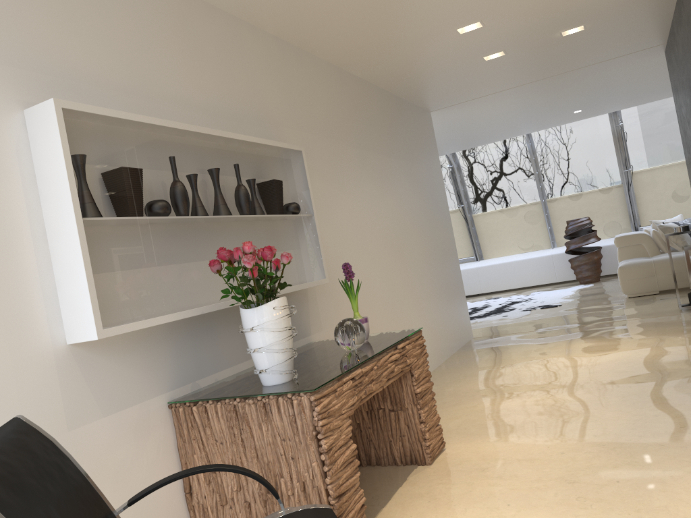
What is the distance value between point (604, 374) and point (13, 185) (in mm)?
4209

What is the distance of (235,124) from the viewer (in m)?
3.61

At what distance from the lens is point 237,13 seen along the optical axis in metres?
3.77

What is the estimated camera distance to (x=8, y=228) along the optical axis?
217cm

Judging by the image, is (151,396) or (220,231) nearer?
(151,396)

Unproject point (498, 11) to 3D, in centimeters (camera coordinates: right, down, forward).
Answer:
(117, -190, 458)

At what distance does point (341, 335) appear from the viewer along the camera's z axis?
317 cm

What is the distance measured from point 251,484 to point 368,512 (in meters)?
0.70

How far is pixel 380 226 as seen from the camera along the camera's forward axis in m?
5.40

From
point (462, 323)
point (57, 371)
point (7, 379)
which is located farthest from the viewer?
point (462, 323)

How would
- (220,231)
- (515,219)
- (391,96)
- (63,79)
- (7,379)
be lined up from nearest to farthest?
(7,379) → (63,79) → (220,231) → (391,96) → (515,219)

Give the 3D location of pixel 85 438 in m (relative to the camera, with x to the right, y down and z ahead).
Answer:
(-1.00, 0.69, 2.31)

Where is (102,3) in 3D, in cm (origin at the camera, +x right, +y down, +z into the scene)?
(-113, -119, 279)

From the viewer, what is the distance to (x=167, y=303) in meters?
2.59

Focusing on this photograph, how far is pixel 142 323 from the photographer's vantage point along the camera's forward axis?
244cm

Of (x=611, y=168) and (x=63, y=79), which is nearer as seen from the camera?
(x=63, y=79)

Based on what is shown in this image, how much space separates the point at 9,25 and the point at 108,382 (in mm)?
1455

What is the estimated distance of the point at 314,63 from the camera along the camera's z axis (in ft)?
15.6

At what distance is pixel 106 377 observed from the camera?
245 centimetres

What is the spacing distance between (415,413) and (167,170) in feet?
6.23

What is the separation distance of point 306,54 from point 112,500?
3457 millimetres

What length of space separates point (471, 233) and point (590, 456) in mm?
9842

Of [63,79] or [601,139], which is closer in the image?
[63,79]
